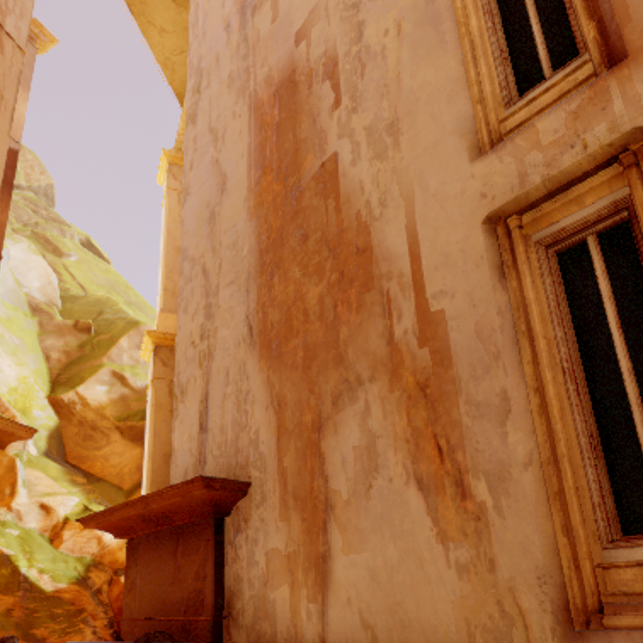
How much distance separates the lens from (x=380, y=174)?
6.04 m

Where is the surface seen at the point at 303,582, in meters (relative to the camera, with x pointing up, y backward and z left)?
(-2.58, -5.01, 0.17)

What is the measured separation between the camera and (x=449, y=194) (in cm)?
521

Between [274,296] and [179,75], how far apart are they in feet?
44.4

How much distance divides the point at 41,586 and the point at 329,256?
1348 cm

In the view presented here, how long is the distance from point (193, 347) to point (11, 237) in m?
24.7

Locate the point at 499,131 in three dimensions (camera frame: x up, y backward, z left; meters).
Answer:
(1.62, -5.24, -1.57)

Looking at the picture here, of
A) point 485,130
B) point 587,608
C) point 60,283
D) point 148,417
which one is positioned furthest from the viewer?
point 60,283

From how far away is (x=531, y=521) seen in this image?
12.0 feet

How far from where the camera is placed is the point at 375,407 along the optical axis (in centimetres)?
506

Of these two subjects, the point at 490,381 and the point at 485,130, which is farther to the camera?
the point at 485,130

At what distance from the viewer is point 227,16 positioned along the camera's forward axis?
1056 cm

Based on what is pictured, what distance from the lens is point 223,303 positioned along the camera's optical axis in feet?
25.5

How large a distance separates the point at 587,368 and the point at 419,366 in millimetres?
1315

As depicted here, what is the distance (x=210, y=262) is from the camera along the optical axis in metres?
8.44

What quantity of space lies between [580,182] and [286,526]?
4.07 meters

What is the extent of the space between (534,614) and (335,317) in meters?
3.39

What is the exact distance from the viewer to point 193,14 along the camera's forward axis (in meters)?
12.0

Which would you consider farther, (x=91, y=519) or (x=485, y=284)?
(x=91, y=519)

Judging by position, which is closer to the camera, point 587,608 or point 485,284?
point 587,608

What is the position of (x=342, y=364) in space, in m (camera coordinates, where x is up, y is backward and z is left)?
(-0.48, -5.56, -0.21)

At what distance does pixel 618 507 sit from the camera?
3720 millimetres

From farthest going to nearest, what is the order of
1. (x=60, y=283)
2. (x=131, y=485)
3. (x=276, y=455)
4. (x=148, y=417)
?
(x=60, y=283)
(x=131, y=485)
(x=148, y=417)
(x=276, y=455)
